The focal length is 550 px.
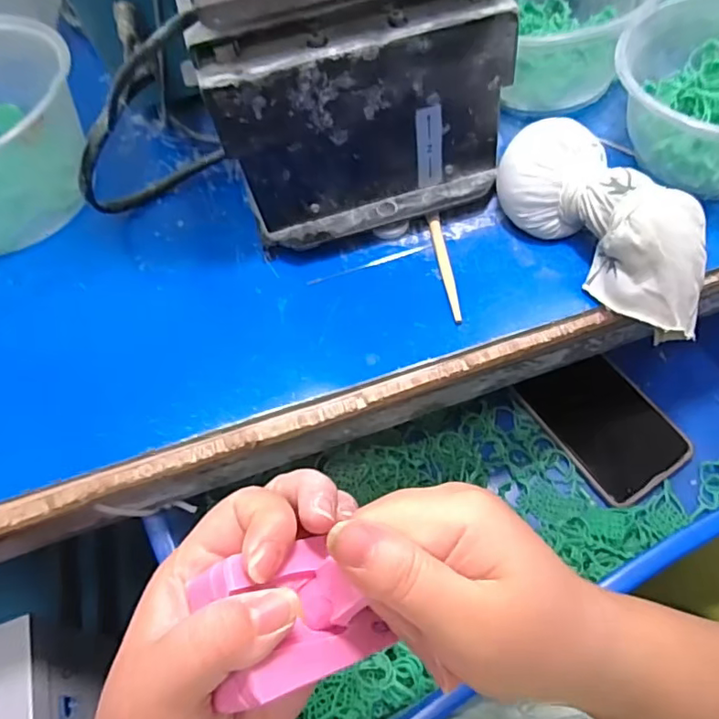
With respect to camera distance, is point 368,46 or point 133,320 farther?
point 133,320

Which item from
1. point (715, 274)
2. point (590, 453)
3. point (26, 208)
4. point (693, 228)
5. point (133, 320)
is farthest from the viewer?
point (590, 453)

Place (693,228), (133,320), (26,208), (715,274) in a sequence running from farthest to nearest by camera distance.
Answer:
(26,208), (133,320), (715,274), (693,228)

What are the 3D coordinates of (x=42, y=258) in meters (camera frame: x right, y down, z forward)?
(-0.207, -0.064, 0.396)

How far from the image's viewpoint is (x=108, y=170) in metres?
0.434

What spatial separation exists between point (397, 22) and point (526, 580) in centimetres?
25.9

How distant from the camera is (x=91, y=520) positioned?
0.324 metres

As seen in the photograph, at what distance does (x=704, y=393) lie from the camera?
1.321ft

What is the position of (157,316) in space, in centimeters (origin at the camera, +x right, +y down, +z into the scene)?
(-11.9, -2.3, 35.0)

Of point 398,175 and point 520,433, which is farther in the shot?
point 520,433

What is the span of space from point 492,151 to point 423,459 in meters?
0.215

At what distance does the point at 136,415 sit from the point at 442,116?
0.236m

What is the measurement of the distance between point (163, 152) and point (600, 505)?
412mm

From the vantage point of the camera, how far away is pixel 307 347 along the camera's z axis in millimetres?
320

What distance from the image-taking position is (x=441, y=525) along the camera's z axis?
0.177 m

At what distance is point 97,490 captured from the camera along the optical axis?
295mm

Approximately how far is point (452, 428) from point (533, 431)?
0.062m

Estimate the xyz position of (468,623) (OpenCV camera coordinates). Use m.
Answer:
(0.033, 0.080, 0.157)

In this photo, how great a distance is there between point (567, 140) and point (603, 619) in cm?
25.8

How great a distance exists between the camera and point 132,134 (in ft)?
1.492

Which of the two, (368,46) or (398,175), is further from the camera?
(398,175)

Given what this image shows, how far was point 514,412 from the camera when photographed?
41.6 centimetres

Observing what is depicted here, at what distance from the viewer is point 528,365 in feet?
1.067
